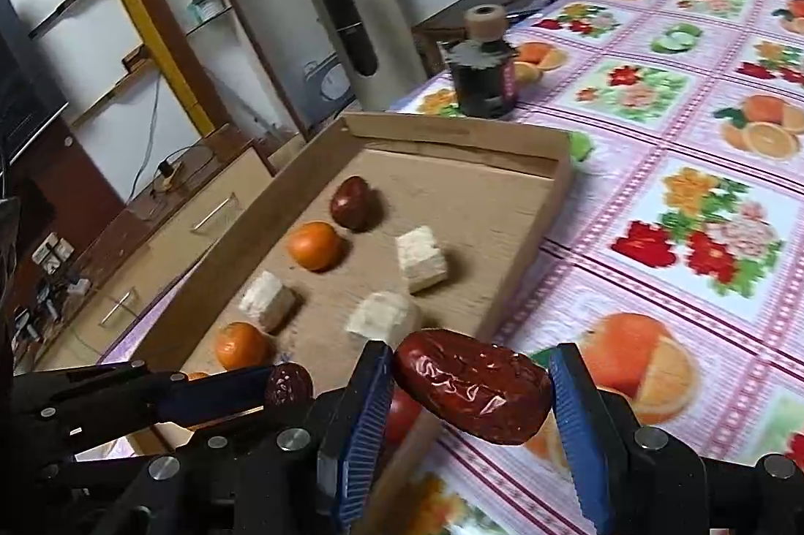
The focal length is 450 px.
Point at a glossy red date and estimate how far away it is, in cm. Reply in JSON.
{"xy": [486, 389], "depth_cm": 10.7}
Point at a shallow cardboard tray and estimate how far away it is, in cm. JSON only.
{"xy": [491, 185], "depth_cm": 31.4}
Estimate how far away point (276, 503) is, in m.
0.060
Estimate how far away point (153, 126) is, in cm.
163.9
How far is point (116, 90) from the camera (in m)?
1.429
